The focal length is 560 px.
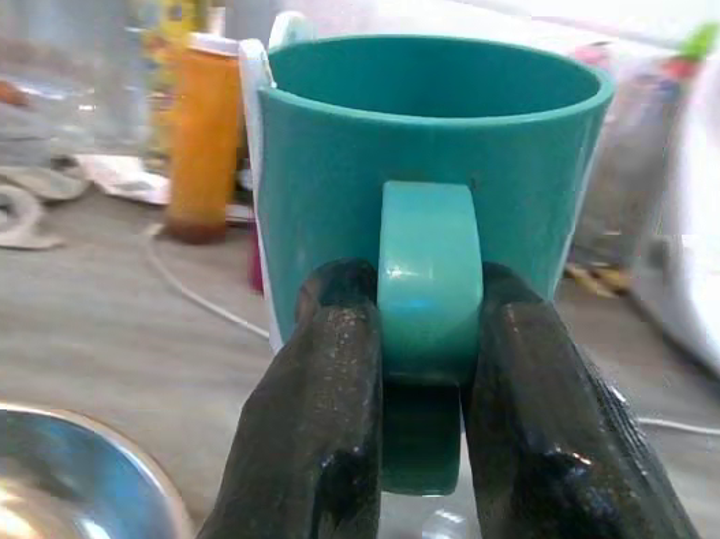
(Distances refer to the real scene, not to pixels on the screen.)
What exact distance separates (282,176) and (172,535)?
5.04 inches

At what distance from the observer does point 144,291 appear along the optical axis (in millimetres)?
376

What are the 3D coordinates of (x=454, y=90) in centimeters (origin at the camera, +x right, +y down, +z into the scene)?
(3.0, -5.6, 17.2)

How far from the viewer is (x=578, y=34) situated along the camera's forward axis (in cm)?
60.1

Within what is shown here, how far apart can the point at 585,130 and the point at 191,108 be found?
1.210ft

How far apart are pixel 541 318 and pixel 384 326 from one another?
0.068ft

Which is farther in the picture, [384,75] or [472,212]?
[384,75]

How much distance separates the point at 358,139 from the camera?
9.6 cm

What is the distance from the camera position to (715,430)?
0.364 m

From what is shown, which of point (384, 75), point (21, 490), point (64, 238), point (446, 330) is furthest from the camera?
point (64, 238)

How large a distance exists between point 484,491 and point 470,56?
133mm

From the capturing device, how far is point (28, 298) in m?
0.339

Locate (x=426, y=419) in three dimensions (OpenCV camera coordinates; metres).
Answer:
(0.010, 0.023, 0.086)

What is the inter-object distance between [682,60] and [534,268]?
57.3cm

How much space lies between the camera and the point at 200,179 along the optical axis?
43.9 centimetres

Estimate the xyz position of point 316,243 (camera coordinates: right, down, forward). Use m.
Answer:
(-0.009, -0.006, 0.115)

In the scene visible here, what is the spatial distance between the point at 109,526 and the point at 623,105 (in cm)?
58.3

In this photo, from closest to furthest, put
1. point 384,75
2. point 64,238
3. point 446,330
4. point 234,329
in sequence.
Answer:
point 446,330 → point 384,75 → point 234,329 → point 64,238

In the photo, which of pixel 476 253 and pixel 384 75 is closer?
pixel 476 253

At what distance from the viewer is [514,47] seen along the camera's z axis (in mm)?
157

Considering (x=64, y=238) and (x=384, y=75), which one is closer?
(x=384, y=75)

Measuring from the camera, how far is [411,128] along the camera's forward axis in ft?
0.301

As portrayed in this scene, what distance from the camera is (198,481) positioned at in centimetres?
23.5
